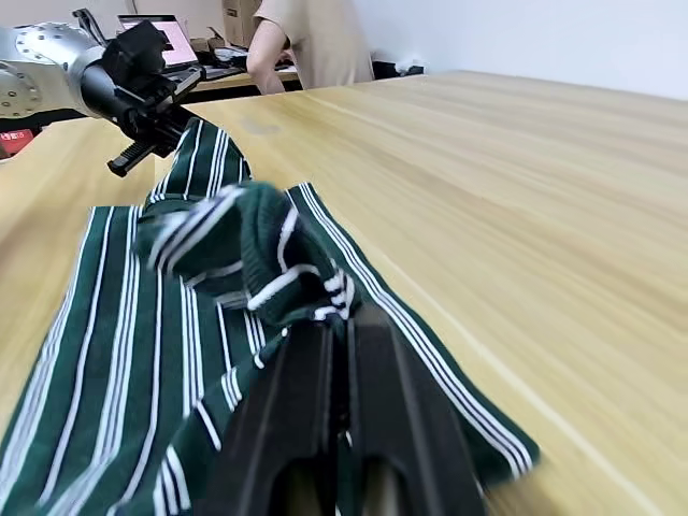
quick check: pixel (206, 341) or pixel (536, 213) closer to cam?

Pixel (206, 341).

Pixel (456, 233) or pixel (75, 462), which one's closer?

Pixel (75, 462).

What distance is pixel (443, 217) from the camera at? Spell it out.

Twenty-nine centimetres.

Tell me how far into the scene pixel (500, 298) sits, measured from the camera. Spell it out.

Twenty-one centimetres.

Is pixel (530, 298) less than 50 centimetres out from the lens? Return a boolean.

True

I'm wondering how far pixel (75, 462) is from pixel (206, 341). Spell it out.

Seven centimetres.

